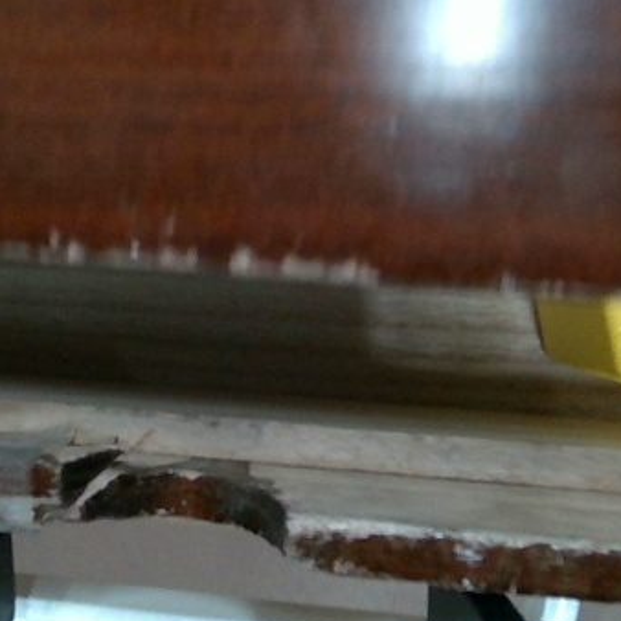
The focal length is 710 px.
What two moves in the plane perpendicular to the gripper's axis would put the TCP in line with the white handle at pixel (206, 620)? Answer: left 0.6 cm, then down 2.5 cm
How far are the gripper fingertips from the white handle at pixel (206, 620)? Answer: about 3.3 cm
